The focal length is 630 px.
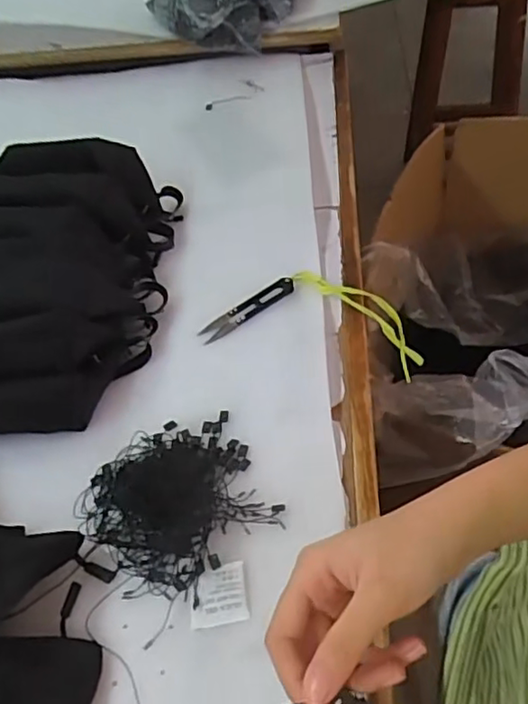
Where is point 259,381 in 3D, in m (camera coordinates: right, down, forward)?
(-0.003, 0.026, 0.555)

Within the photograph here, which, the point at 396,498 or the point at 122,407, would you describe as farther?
the point at 396,498

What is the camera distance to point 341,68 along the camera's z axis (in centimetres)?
89.6

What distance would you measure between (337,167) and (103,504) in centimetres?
49.0

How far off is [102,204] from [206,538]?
339 mm

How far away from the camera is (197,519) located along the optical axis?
1.549 ft

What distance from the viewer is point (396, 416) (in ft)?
2.327

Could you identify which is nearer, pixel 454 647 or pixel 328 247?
pixel 454 647

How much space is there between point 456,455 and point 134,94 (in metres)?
0.615

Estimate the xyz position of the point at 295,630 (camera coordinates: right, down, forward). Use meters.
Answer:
(0.016, 0.137, 0.307)

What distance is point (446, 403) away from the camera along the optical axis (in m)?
0.667

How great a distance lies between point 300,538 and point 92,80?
697mm

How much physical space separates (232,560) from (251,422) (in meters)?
0.117

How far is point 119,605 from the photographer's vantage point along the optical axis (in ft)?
1.464

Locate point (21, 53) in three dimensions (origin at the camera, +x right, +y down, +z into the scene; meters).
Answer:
(-0.340, -0.418, 0.905)

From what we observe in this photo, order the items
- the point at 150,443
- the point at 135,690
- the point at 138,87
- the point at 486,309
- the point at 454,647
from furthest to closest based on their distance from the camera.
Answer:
the point at 486,309, the point at 138,87, the point at 150,443, the point at 454,647, the point at 135,690

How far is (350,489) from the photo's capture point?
1.593 feet

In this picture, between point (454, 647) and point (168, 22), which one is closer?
point (454, 647)

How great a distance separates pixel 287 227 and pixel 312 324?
22.9cm

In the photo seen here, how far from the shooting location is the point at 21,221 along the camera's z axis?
23.20 inches

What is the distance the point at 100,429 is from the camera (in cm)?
53.4

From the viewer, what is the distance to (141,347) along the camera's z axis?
58.6cm

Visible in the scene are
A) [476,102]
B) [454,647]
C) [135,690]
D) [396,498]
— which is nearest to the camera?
[135,690]
